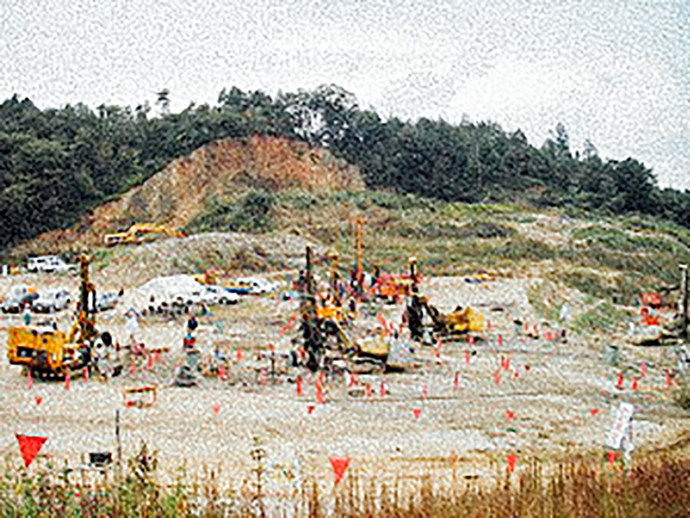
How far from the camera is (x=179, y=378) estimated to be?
70.0ft

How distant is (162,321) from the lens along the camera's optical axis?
34.7m

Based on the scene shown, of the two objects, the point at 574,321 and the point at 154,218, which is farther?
the point at 154,218

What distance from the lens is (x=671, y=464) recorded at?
328 inches

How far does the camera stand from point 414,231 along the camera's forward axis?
70.4 m

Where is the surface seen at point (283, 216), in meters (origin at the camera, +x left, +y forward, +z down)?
(5.78, 72.94, -4.04)

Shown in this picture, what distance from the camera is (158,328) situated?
32875 millimetres

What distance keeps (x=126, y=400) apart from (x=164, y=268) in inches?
1275

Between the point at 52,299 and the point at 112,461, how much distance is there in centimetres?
2868

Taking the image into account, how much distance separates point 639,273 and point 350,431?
47322mm

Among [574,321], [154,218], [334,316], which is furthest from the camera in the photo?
[154,218]

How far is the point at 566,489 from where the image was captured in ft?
24.5

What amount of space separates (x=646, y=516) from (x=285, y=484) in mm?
6552

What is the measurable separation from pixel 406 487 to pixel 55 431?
849 cm

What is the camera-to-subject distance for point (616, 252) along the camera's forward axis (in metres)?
64.8

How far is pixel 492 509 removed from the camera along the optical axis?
694 centimetres

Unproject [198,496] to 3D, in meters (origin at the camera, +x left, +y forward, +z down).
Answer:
(1.57, 8.25, 2.54)

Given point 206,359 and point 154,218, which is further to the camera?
point 154,218

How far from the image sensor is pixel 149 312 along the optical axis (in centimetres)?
3631

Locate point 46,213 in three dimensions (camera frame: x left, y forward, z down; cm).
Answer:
(2806, 7250, -430)

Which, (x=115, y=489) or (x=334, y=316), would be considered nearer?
(x=115, y=489)

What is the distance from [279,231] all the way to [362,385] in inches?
1843

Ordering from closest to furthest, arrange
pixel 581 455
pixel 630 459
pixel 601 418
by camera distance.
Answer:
pixel 630 459, pixel 581 455, pixel 601 418
